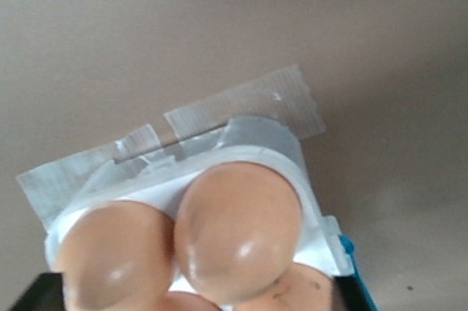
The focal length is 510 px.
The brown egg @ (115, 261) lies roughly 3 cm from the fingertips.
